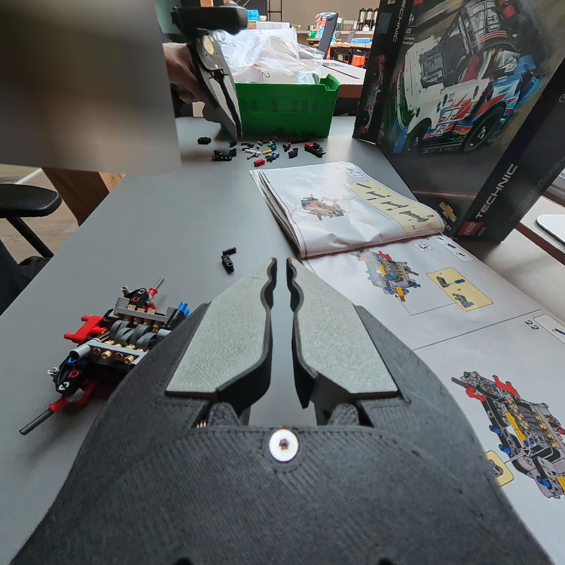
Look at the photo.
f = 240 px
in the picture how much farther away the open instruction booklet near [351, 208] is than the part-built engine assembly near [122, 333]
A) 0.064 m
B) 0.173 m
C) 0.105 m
B
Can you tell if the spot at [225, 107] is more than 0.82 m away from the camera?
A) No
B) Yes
A
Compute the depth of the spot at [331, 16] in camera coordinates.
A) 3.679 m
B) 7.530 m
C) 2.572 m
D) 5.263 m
C
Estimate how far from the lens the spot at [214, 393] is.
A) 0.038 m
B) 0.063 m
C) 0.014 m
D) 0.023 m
B
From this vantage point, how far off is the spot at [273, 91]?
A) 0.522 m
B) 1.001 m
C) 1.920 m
A
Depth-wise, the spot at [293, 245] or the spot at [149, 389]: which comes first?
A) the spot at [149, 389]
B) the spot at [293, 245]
A
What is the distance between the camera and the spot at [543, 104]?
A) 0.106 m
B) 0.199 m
B
